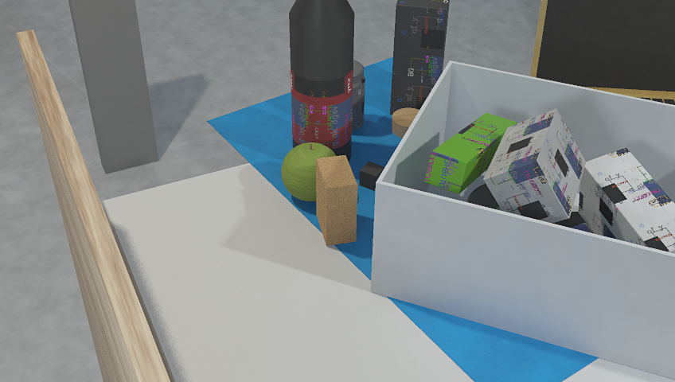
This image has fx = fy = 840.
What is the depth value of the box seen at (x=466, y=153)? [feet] 3.2 ft
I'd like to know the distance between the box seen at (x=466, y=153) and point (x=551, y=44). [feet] 1.6 ft
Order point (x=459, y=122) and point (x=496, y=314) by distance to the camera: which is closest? point (x=496, y=314)
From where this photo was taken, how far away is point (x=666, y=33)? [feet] 4.4 ft
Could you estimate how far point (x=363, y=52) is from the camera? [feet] 10.7 ft
